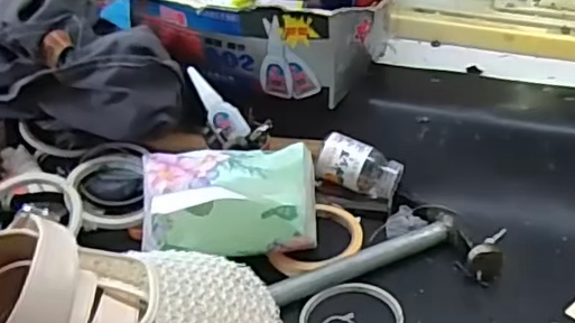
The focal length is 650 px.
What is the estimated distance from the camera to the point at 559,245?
2.036 feet

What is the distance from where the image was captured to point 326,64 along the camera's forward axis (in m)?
0.676

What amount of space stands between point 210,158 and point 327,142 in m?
0.133

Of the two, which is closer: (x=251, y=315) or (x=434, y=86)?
(x=251, y=315)

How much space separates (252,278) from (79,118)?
0.942 feet

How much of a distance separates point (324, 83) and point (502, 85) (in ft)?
0.764

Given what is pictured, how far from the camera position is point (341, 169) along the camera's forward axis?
2.177ft

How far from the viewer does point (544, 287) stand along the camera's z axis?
22.91 inches

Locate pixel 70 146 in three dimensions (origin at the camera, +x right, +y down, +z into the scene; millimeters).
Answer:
(-235, -18, 753)

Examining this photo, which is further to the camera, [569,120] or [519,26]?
[519,26]

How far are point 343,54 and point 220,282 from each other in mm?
295

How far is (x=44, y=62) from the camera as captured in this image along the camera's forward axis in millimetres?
663

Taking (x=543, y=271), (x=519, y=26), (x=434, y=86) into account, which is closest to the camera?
(x=543, y=271)

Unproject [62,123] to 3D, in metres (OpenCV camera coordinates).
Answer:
(-0.227, -0.040, 0.704)

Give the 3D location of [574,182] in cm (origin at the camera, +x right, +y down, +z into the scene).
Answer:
(30.3, 2.3, 65.1)

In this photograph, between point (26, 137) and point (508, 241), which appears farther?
point (26, 137)

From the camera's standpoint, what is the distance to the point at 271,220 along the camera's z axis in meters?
0.571

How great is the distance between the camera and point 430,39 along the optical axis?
857 millimetres

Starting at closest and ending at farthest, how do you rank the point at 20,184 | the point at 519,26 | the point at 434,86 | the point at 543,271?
1. the point at 543,271
2. the point at 20,184
3. the point at 434,86
4. the point at 519,26

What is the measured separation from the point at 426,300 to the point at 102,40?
0.409 m

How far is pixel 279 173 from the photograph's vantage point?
1.886 ft

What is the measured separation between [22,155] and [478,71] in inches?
20.58

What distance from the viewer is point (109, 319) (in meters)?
0.450
